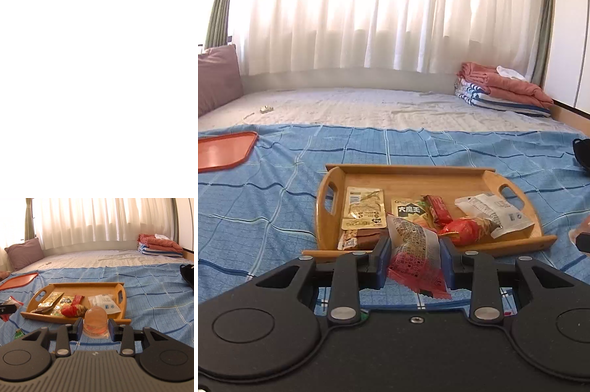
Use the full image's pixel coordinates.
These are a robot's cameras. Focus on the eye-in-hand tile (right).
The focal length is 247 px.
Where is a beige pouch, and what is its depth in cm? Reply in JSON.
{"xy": [363, 208], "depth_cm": 38.6}
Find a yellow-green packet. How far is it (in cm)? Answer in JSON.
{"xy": [408, 211], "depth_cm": 39.5}
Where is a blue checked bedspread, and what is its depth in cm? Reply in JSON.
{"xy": [237, 212], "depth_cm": 33.7}
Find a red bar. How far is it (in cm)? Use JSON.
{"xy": [439, 208], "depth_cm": 39.6}
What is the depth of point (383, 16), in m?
1.302
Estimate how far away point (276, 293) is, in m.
0.062
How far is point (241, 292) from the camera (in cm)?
5.8
